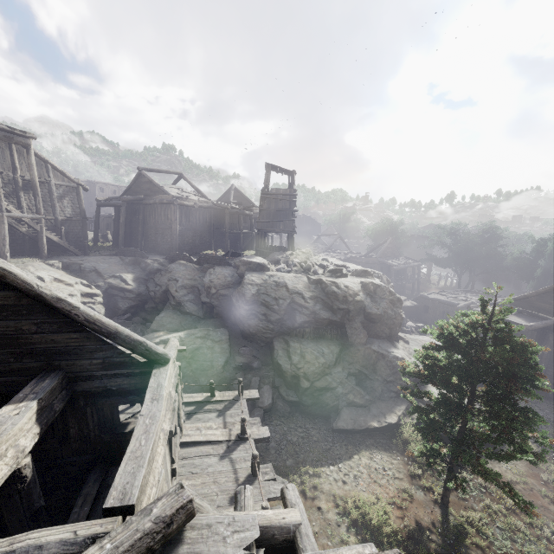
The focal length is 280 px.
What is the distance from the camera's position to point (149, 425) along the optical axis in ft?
17.5

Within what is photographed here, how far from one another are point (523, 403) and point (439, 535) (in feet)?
43.1

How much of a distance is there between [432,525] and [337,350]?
8.02 meters

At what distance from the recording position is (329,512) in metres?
9.66

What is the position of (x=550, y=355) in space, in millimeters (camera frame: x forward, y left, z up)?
(18625, -18363, -5267)

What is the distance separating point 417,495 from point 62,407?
12482 millimetres

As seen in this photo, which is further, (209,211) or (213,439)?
(209,211)

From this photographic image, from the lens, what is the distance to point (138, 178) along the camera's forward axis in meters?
28.5

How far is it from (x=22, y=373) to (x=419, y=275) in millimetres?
49722

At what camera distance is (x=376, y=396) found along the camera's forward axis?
1501 cm

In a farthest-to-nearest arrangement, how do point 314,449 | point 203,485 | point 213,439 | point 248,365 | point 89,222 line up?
1. point 89,222
2. point 248,365
3. point 314,449
4. point 213,439
5. point 203,485

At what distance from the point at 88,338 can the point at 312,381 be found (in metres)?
10.6

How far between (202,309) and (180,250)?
9.83m

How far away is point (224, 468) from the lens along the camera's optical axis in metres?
7.96

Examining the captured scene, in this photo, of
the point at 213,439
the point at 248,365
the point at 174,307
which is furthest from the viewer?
the point at 174,307

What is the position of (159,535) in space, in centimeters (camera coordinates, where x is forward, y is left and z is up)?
(315, 133, -294)

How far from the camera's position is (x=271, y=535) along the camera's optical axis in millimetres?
3861

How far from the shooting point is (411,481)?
1125 centimetres

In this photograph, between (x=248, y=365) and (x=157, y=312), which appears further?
(x=157, y=312)

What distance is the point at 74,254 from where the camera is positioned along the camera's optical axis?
2328 centimetres

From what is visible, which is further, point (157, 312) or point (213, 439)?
point (157, 312)

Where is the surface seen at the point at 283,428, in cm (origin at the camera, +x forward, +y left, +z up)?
(1330, -31, -730)

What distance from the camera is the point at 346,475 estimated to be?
11.2m
